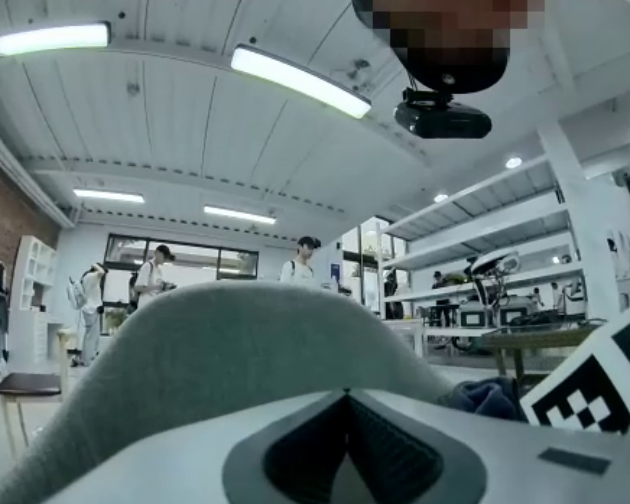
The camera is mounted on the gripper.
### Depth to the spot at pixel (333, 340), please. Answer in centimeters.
The camera is 22.2 cm from the spot at pixel (333, 340).

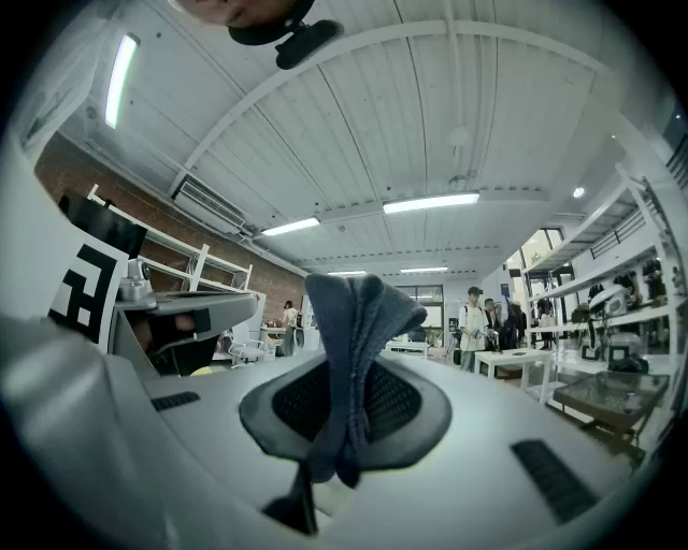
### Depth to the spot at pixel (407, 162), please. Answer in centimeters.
The camera is 165.0 cm from the spot at pixel (407, 162).

